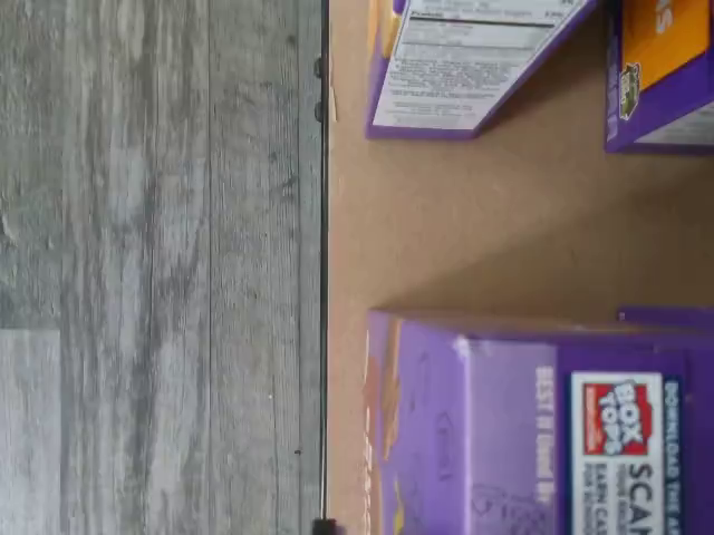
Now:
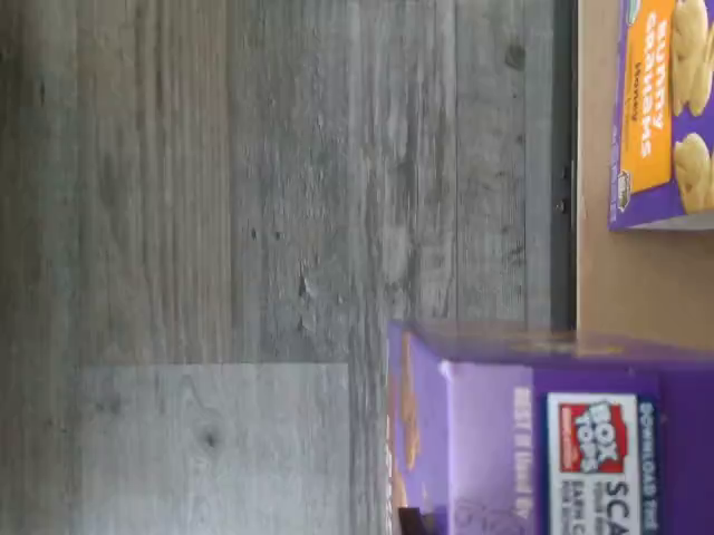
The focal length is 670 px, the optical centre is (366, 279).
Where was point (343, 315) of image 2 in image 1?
[53, 265]
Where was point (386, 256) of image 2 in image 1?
[115, 188]
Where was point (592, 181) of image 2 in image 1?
[345, 71]
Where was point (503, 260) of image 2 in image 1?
[271, 195]
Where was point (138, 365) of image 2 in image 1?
out of view
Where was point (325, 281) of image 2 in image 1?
[30, 219]
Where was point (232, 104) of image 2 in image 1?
out of view
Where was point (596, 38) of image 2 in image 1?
out of view
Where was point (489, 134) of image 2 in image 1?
[252, 31]
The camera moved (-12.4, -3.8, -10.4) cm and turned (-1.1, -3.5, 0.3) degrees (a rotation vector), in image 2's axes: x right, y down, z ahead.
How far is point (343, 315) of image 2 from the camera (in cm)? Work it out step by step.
Match in image 1: (53, 265)
Lens distortion: small
With the camera's turn undone = (53, 265) rotated by (1.1, 3.5, -0.3) degrees = (101, 254)
Shift in x = 101 - 343 = -242 px
Pixels from centre = 101 - 366 = -265 px
Depth = (focal length * move right - pixels from centre * move ahead) / shift = (670 * (-12.4) - (-265) * (-10.4)) / (-242) = (-8308 - 2756) / (-242) = -11064 / (-242) = 45.7 cm
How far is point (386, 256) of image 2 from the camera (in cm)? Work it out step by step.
Match in image 1: (115, 188)
Lens distortion: small
With the camera's turn undone = (115, 188) rotated by (1.1, 3.5, -0.3) degrees = (160, 178)
Shift in x = 160 - 386 = -226 px
Pixels from centre = 160 - 366 = -206 px
Depth = (focal length * move right - pixels from centre * move ahead) / shift = (670 * (-12.4) - (-206) * (-10.4)) / (-226) = (-8308 - 2142.4) / (-226) = -10450.4 / (-226) = 46.2 cm
